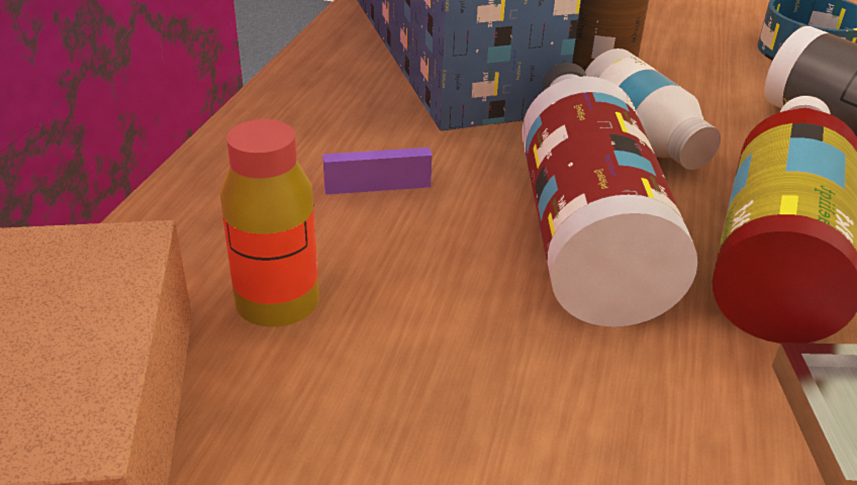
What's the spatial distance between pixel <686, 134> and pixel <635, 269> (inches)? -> 5.9 in
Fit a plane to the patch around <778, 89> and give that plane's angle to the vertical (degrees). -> 13 degrees
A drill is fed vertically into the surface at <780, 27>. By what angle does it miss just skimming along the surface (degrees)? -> 0 degrees
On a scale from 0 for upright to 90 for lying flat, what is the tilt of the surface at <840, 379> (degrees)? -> 90 degrees
